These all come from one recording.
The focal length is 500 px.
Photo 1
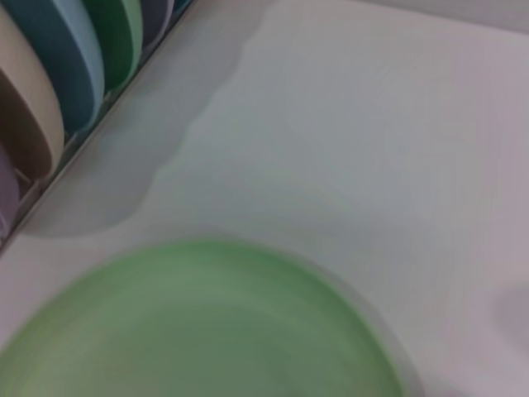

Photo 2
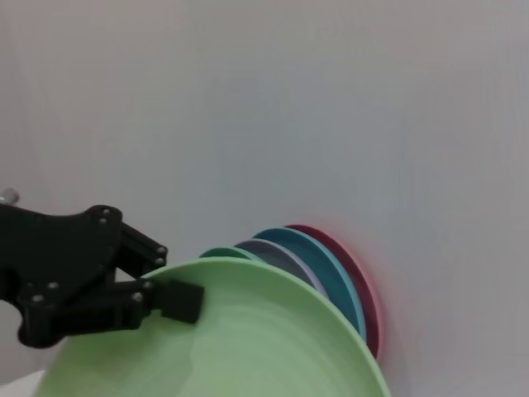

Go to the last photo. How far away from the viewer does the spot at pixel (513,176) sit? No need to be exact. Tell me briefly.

393mm from the camera.

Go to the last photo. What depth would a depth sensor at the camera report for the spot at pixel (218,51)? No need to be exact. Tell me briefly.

Somewhere near 566mm.

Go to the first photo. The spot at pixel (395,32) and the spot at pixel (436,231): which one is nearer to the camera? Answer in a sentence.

The closer one is the spot at pixel (436,231).

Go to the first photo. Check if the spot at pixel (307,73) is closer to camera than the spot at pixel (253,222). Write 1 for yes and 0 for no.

0

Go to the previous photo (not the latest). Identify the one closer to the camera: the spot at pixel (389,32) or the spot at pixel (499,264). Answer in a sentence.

The spot at pixel (499,264) is closer to the camera.

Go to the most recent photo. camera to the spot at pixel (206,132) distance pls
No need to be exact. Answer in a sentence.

It's 605mm away.

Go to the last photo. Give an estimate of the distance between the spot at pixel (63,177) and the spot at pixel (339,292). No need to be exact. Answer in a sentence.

That's roughly 547mm.

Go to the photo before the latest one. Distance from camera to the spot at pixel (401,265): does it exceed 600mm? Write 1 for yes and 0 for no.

0

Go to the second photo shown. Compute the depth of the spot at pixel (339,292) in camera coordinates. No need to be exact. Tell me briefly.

About 489mm from the camera.

